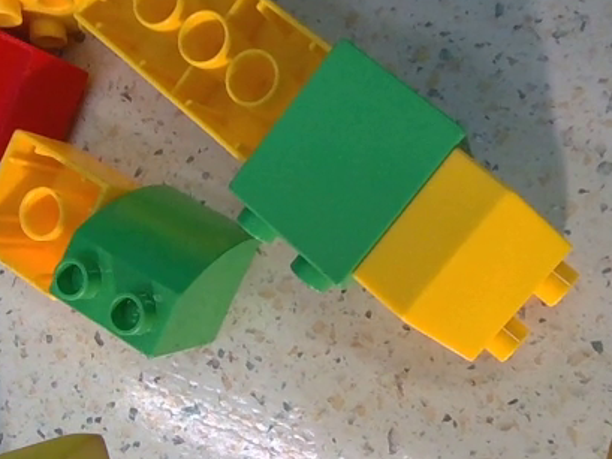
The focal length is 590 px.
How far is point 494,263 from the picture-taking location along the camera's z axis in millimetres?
109

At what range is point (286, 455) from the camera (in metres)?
0.148

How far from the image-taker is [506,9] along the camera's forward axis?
0.445 feet

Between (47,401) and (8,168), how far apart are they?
0.223ft

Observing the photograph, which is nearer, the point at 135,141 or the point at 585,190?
the point at 585,190

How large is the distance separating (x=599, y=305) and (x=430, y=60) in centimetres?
6.9

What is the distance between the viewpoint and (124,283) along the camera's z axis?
132 mm

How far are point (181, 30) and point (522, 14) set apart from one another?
0.079 meters

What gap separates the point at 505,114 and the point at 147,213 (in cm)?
8.7

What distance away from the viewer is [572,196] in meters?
0.129

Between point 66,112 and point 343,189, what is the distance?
0.310 ft

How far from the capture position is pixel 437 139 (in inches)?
4.24

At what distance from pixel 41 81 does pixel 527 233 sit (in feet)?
0.424

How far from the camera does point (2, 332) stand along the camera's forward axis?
0.587ft

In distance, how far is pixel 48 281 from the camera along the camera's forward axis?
14.8cm

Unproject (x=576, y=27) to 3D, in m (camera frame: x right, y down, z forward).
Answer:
(0.062, -0.046, 0.130)

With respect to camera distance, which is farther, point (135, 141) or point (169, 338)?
point (135, 141)

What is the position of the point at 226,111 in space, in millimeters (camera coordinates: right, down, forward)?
(-18, -28, 139)

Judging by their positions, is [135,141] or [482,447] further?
[135,141]

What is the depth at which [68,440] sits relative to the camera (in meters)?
0.087

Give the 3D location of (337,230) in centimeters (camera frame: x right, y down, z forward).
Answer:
(0.6, 0.0, 11.3)
